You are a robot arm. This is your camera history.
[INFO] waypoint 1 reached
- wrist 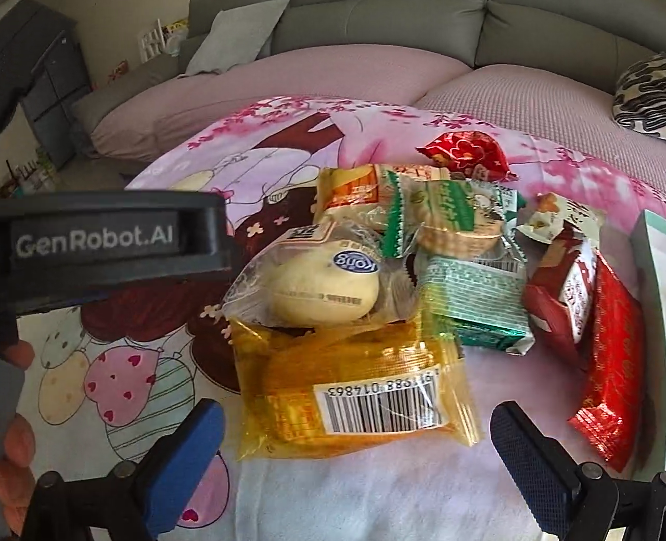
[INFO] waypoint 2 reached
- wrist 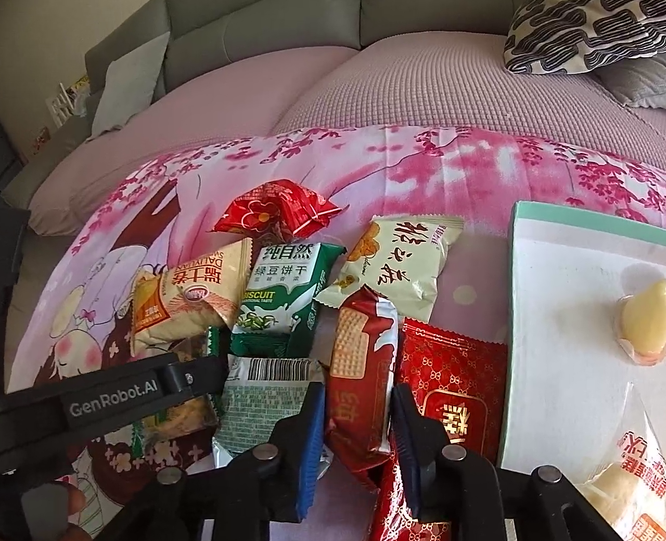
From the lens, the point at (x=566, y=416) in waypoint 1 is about 117 mm away.
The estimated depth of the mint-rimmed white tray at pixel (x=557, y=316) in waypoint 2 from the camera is 147 mm.
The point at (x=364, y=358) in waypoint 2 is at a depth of 120 mm.
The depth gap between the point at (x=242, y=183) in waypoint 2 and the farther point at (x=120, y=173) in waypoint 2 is 281 mm.
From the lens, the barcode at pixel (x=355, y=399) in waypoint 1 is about 106 mm away.
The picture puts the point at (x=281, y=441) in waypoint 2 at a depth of 81 mm.
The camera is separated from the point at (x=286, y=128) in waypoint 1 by 355 mm.
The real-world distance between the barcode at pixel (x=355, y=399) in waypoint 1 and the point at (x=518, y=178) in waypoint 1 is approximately 250 mm.
